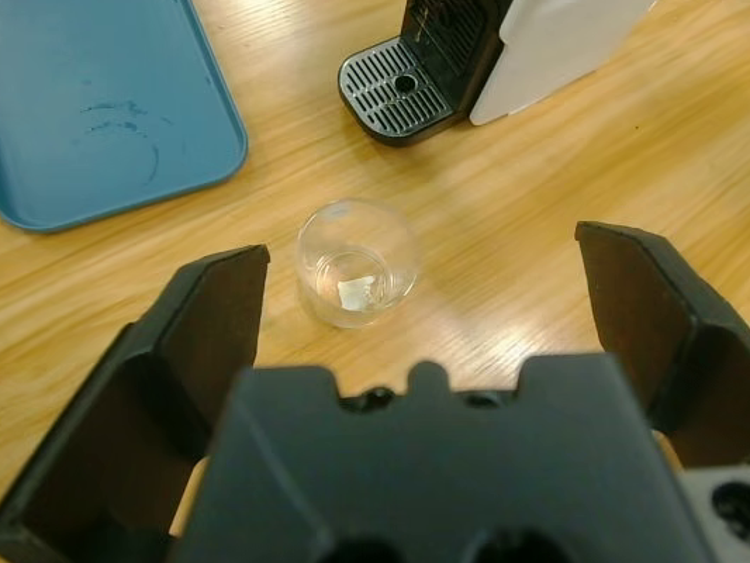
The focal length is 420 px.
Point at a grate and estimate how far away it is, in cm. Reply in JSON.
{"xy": [383, 80], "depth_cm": 34.3}
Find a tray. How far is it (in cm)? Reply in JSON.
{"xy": [102, 106], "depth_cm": 31.1}
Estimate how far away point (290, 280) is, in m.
0.31
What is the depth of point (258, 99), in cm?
34.2
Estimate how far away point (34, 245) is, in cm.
27.9
